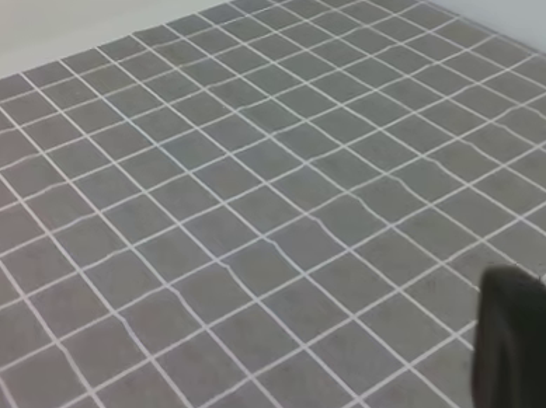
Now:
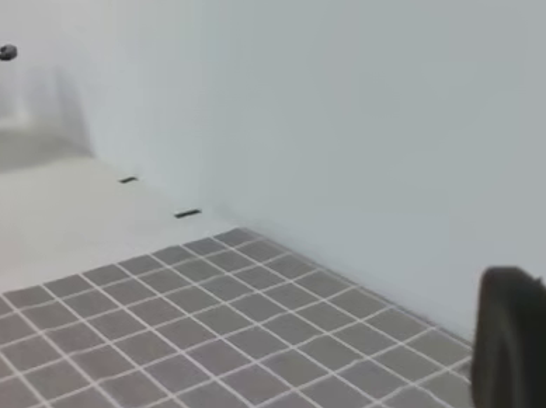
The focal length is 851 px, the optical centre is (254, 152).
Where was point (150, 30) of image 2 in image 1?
out of view
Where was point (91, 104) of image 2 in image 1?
out of view
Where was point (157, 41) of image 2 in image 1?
out of view
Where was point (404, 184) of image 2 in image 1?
out of view
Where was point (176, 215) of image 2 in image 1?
out of view
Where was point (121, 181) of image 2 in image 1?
out of view
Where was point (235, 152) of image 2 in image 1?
out of view
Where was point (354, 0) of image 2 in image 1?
out of view
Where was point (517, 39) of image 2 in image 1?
out of view
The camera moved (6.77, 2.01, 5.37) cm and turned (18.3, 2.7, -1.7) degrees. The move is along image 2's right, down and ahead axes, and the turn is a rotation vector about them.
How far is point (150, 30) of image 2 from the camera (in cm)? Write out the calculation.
Same point in image 1: out of view, so can't triangulate
Estimated depth ≈ 105.3 cm
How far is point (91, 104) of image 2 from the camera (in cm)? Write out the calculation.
Same point in image 1: out of view, so can't triangulate
Estimated depth ≈ 121.4 cm
